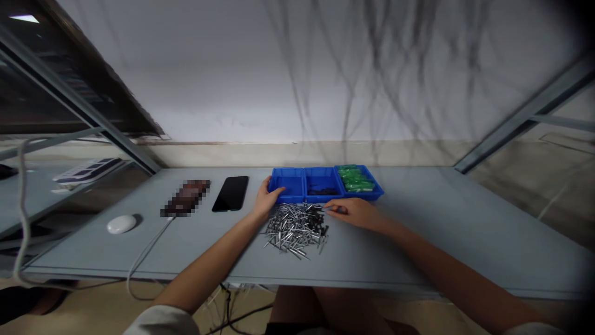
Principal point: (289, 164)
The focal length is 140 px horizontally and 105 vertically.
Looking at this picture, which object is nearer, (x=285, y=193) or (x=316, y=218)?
(x=316, y=218)

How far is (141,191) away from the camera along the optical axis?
48.3cm

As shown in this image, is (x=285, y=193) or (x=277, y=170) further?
(x=277, y=170)

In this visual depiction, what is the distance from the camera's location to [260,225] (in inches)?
12.38

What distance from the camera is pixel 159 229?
344mm

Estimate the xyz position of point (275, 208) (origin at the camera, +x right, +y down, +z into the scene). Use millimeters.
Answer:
(-37, 153, 373)

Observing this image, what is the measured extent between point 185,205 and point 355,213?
1.442 ft

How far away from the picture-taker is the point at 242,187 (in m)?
0.448

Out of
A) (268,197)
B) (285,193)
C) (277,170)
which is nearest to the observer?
(268,197)

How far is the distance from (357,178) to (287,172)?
0.682 ft

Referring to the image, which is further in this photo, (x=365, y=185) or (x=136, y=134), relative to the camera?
(x=136, y=134)

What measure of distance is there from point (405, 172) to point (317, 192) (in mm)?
335

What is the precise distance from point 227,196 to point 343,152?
40.6 centimetres

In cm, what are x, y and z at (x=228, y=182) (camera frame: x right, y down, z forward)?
(-19.9, 7.9, 46.7)

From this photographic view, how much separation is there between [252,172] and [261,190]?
197 millimetres

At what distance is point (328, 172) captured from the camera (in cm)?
47.0

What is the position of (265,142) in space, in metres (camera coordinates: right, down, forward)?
(-0.082, -0.096, 0.480)

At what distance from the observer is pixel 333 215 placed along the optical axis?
12.39 inches

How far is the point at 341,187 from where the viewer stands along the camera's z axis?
37.3 cm

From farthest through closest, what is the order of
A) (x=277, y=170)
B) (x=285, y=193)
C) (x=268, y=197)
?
(x=277, y=170), (x=285, y=193), (x=268, y=197)

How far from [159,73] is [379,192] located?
70.3cm

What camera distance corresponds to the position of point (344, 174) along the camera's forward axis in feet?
1.376

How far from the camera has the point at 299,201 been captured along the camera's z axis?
36.8 centimetres
